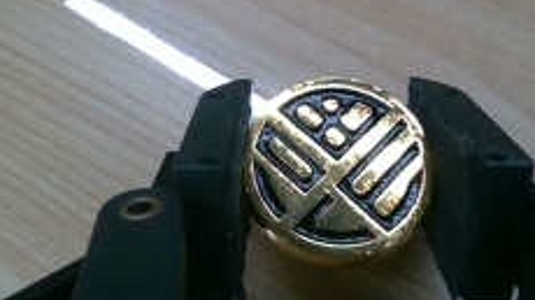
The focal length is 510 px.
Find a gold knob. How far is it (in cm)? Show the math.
Pixel: (338, 184)
Endpoints: (338, 80), (338, 261)
Apparent span = 261 - 80 = 181 px
Real span ≈ 3.0 cm
Depth = focal length * real span / apparent span = 510 * 3.0 / 181 = 8.5 cm
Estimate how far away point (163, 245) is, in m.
0.061
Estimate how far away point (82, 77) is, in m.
0.132
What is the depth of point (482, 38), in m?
0.136
